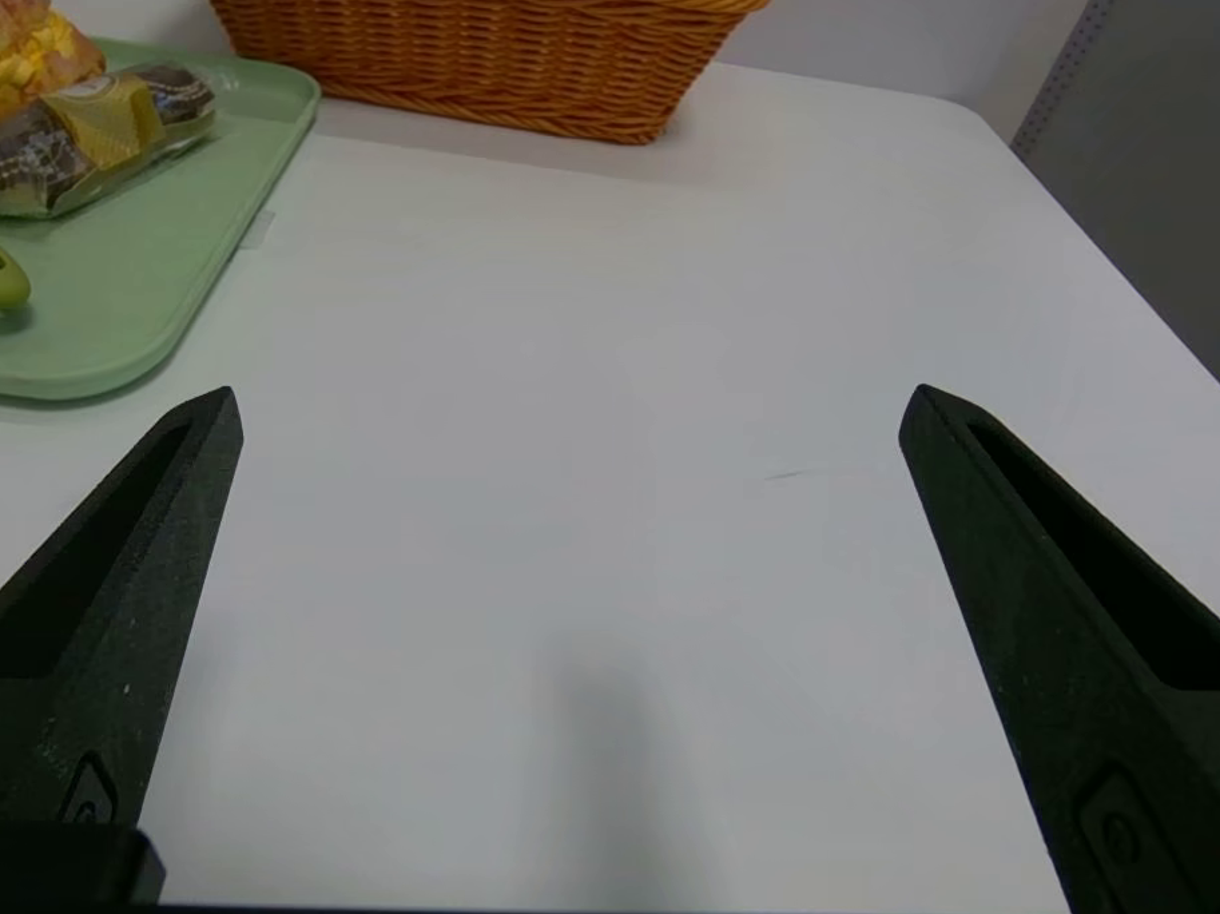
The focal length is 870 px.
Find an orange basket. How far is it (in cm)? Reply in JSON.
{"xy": [560, 50], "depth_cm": 40.9}
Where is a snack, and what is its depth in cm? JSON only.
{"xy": [115, 123], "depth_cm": 33.8}
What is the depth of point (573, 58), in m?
0.411
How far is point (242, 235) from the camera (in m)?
0.343
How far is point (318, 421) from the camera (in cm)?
26.9
